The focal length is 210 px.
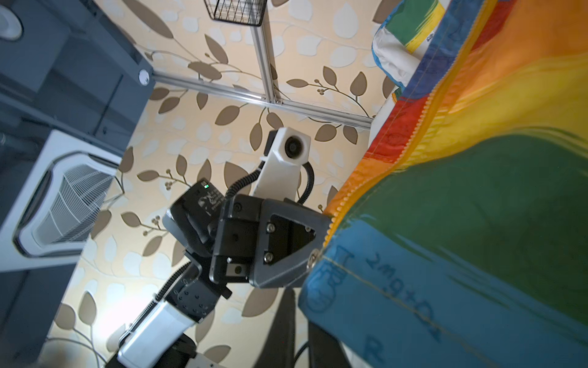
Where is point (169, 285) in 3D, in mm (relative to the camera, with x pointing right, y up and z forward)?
(-183, -137, 284)

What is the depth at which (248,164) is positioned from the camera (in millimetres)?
823

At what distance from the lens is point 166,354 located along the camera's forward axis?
31.1 centimetres

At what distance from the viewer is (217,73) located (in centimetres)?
80.5

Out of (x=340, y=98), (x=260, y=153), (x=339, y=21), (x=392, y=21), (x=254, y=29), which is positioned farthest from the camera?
(x=260, y=153)

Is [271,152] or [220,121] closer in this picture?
[271,152]

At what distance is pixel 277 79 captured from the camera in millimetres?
747

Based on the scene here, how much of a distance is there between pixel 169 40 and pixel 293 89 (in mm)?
445

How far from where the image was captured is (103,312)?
0.698 metres

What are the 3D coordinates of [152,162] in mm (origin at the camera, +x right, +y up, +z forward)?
(-594, 62, 818)

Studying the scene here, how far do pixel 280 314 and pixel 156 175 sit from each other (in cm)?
92.5

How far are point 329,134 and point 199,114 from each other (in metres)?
0.556

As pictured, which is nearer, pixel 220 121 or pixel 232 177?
pixel 232 177

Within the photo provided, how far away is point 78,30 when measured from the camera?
5.713 ft

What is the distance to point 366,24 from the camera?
0.488 metres

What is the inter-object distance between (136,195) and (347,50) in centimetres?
88.2

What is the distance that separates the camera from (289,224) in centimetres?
18.8
